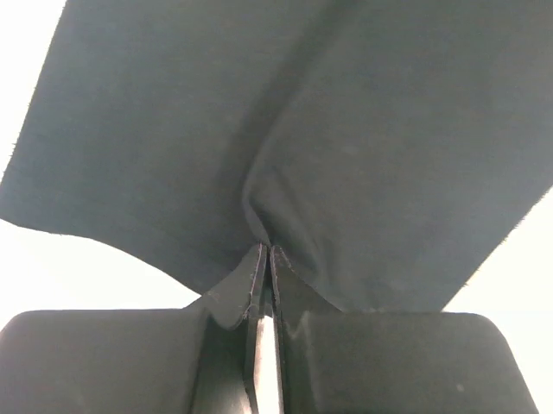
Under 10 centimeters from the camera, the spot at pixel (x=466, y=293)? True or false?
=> False.
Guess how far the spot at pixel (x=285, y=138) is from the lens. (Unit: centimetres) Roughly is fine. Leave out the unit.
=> 16
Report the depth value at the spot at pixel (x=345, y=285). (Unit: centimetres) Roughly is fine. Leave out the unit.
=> 18
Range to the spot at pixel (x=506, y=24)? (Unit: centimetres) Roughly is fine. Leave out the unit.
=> 15
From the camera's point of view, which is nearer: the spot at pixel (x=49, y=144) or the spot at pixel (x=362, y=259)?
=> spot at pixel (x=49, y=144)
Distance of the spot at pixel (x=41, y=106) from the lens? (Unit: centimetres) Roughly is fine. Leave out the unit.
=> 14
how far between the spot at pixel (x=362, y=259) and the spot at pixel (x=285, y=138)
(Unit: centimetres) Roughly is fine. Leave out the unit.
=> 7
